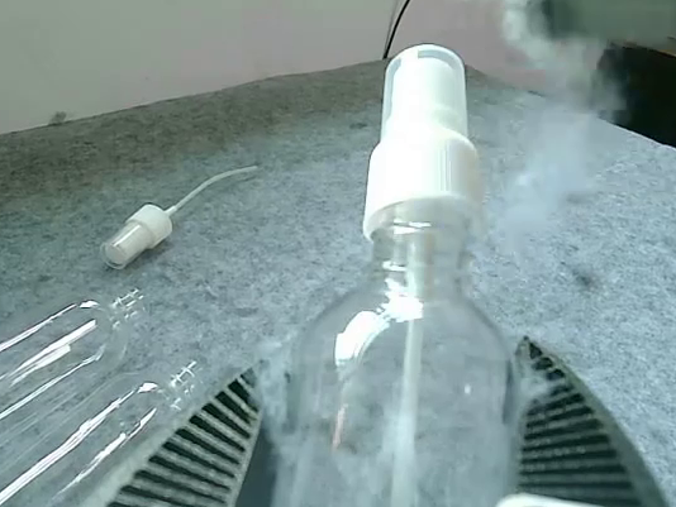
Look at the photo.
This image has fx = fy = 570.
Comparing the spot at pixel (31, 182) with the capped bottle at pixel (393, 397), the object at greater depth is the spot at pixel (31, 182).
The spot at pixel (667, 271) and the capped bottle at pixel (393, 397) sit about 36 centimetres from each other.
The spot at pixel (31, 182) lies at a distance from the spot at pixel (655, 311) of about 40 centimetres.
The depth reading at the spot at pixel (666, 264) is 39 centimetres.
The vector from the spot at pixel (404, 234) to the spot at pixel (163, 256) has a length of 26 centimetres.
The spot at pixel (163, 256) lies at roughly 33 centimetres from the camera.
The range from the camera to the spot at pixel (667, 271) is 39 centimetres.
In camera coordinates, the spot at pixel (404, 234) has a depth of 11 centimetres.
